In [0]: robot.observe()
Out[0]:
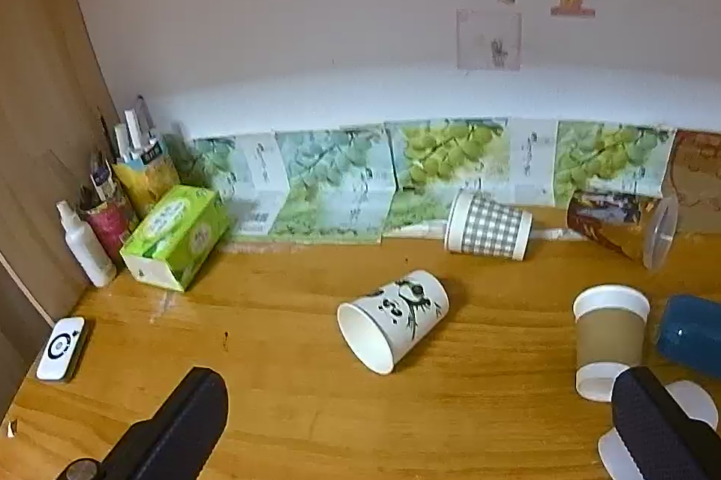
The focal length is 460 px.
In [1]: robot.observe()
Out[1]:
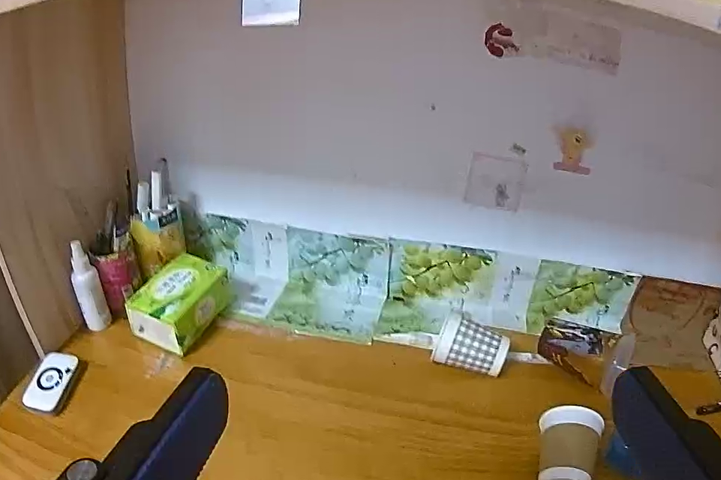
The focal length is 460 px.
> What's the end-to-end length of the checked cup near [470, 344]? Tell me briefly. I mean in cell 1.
Estimated 3.5in.
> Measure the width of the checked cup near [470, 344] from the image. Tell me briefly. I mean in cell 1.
Around 2.4in, I'd say.
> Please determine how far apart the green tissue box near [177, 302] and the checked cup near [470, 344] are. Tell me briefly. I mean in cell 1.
~14.4in
